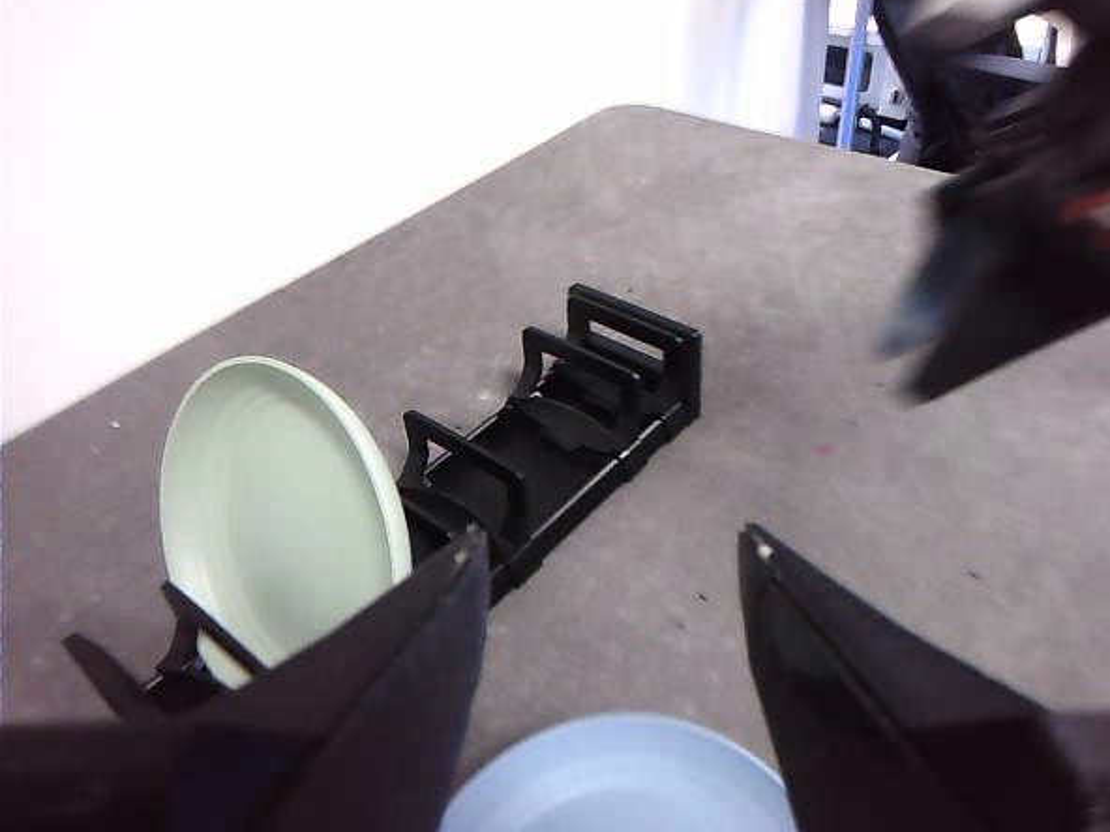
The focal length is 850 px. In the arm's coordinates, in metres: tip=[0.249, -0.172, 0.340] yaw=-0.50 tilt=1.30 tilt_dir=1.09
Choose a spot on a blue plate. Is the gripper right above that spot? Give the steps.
Blue plate: pixel (629, 786)
Where the gripper would land: below the picture
Gap right in the picture ≈ -0.019 m
Gap up in the picture ≈ 0.135 m
Picture right, in the arm's axes = (cos(yaw), sin(yaw)) = (cos(-0.50), sin(-0.50)) = (0.878, -0.479)
Picture up, in the arm's axes = (-sin(yaw), cos(yaw)) = (0.479, 0.878)
Move = gap right × picture right + gap up × picture up = -0.019 × (0.878, -0.479) + 0.135 × (0.479, 0.878) = (0.048, 0.128) m
New position = tip + move = (0.249, -0.172) + (0.048, 0.128) = (0.297, -0.044) m
Length of the move = √(0.048² + 0.128²) = 0.137 m
Lined up (within 0.02 m)? 0.137 ≥ 0.02, so no
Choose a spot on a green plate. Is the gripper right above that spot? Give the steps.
Green plate: pixel (272, 505)
Where the gripper would land: below the picture
Gap right in the picture ≈ -0.206 m
Gap up in the picture ≈ 0.248 m
Picture right, in the arm's axes = (cos(yaw), sin(yaw)) = (cos(-0.50), sin(-0.50)) = (0.878, -0.479)
Picture up, in the arm's axes = (-sin(yaw), cos(yaw)) = (0.479, 0.878)
Move = gap right × picture right + gap up × picture up = -0.206 × (0.878, -0.479) + 0.248 × (0.479, 0.878) = (-0.062, 0.316) m
New position = tip + move = (0.249, -0.172) + (-0.062, 0.316) = (0.187, 0.144) m
Length of the move = √((-0.062)² + 0.316²) = 0.322 m
Lined up (within 0.02 m)? 0.322 ≥ 0.02, so no
